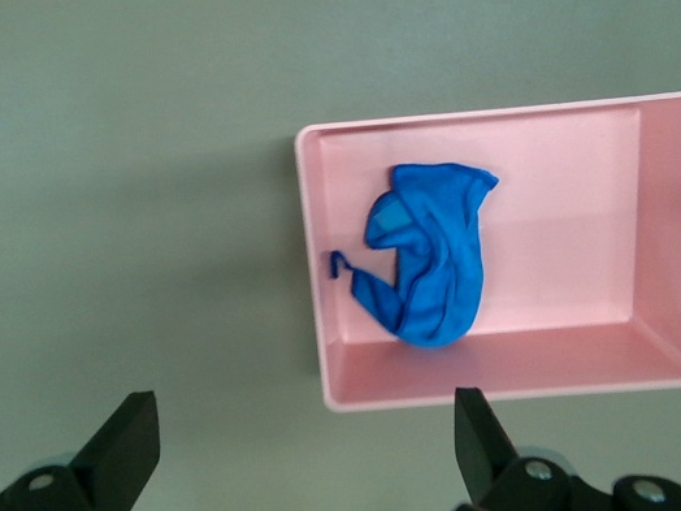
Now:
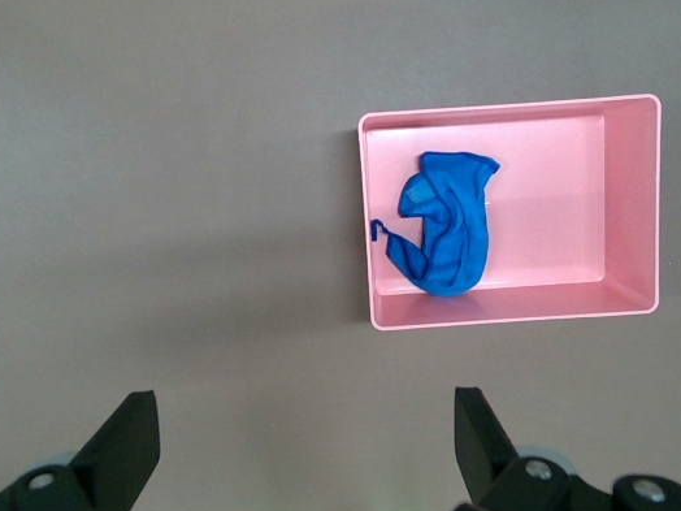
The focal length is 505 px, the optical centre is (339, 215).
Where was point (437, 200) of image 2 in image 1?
[415, 228]
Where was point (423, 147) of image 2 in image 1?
[395, 157]
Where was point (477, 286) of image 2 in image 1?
[467, 334]
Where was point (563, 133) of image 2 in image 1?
[584, 133]
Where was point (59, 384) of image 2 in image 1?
out of view
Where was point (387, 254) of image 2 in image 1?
[353, 293]
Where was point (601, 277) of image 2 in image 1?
[627, 317]
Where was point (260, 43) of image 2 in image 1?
[170, 20]
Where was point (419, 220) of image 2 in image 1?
[391, 252]
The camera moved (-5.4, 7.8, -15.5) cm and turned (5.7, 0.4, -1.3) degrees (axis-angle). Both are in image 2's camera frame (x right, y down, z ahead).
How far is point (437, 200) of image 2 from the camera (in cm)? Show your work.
Same point in image 1: (415, 228)
Lens distortion: small
Without the rotation = (415, 228) rotated by (-5.7, -0.4, 1.3) degrees = (411, 280)
Parallax in y = 280 - 200 = 80 px
Pixels from centre = 280 - 215 = 65 px
Depth = (focal length * move down - pixels from centre * move ahead) / parallax = (505 * 7.8 - 65 * (-15.5)) / 80 = (3939 - (-1007.5)) / 80 = 4946.5 / 80 = 61.8 cm
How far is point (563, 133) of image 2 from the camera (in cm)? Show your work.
Same point in image 1: (584, 133)
Lens distortion: small
Without the rotation = (584, 133) rotated by (-5.7, -0.4, 1.3) degrees = (578, 190)
Parallax in y = 190 - 133 = 57 px
Pixels from centre = 190 - 215 = -25 px
Depth = (focal length * move down - pixels from centre * move ahead) / parallax = (505 * 7.8 - (-25) * (-15.5)) / 57 = (3939 - 387.5) / 57 = 3551.5 / 57 = 62.3 cm
